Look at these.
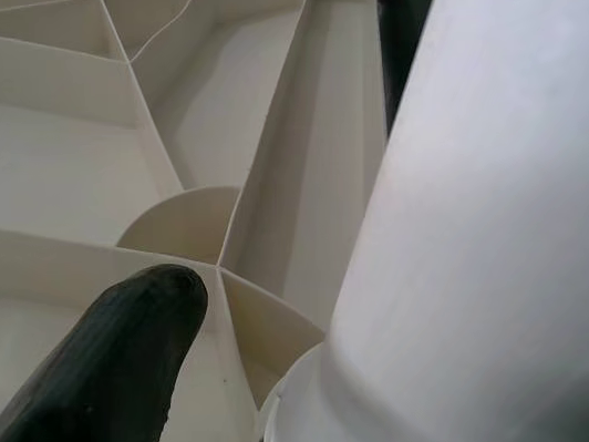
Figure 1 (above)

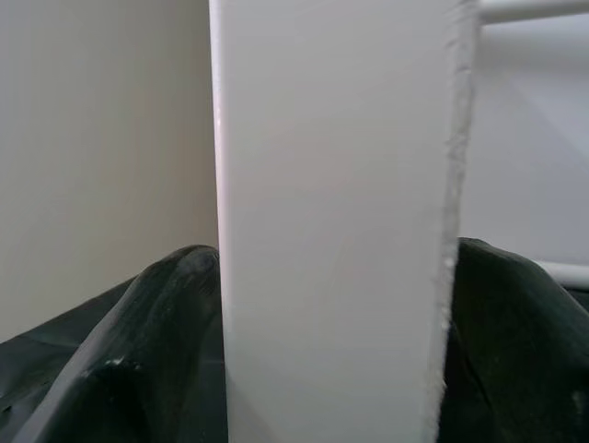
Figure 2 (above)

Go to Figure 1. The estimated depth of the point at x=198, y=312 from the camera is 0.092 meters.
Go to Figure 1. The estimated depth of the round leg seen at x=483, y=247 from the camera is 0.063 meters.
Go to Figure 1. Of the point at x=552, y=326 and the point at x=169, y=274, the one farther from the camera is the point at x=169, y=274.
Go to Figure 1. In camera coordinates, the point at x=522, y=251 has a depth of 0.059 meters.
